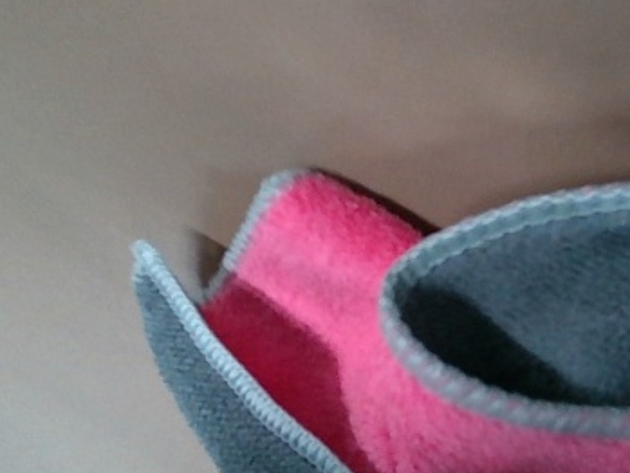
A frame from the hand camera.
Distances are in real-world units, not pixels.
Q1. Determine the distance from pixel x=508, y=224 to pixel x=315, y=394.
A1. 0.064 meters.

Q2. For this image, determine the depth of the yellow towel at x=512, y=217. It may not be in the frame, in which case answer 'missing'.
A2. missing

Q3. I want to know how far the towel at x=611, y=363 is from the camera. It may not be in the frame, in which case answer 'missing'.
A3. 0.140 meters.

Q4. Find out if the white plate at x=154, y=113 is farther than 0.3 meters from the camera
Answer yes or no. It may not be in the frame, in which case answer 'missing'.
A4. missing

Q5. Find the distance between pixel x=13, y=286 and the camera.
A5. 0.263 meters.

